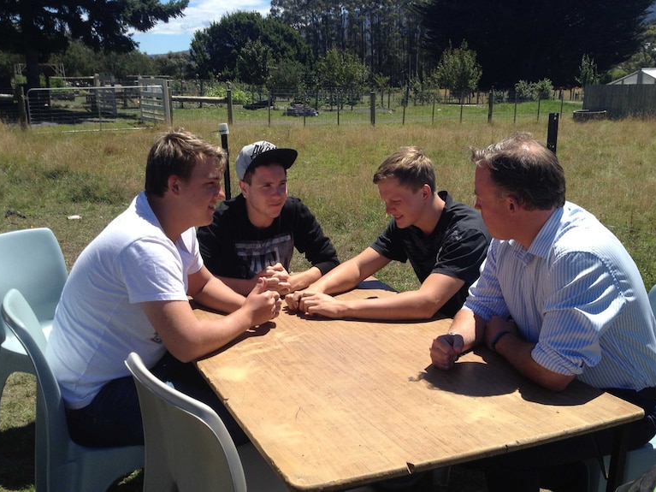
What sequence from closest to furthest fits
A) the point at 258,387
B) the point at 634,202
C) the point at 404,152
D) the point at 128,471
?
the point at 258,387
the point at 128,471
the point at 404,152
the point at 634,202

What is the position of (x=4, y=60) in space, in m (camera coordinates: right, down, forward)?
(-23.06, -13.24, 44.36)

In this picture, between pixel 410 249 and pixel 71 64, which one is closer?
pixel 410 249

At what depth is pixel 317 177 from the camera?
441 inches

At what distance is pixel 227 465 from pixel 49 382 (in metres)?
0.96

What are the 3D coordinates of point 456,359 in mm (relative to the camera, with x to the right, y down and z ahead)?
(424, 376, 2047)

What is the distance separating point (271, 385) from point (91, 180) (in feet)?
29.5

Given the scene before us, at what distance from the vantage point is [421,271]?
314 centimetres

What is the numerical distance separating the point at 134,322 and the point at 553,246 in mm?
1441

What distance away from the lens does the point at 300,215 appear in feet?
10.9

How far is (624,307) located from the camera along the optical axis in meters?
1.86

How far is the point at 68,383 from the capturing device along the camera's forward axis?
7.25ft

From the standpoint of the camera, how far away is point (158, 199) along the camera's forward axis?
2.33m

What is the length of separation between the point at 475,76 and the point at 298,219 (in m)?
38.8

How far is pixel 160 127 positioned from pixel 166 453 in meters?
18.6

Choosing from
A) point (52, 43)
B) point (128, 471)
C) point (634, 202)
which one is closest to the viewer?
point (128, 471)

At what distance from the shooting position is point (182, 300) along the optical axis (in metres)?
2.07

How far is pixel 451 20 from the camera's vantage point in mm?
52388

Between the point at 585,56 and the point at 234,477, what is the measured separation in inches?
2033

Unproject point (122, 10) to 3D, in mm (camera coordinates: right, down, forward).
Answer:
(-10648, -12201, 32239)

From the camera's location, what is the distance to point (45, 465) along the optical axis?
2302mm

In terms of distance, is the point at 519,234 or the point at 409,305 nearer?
the point at 519,234

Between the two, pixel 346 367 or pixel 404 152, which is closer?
pixel 346 367
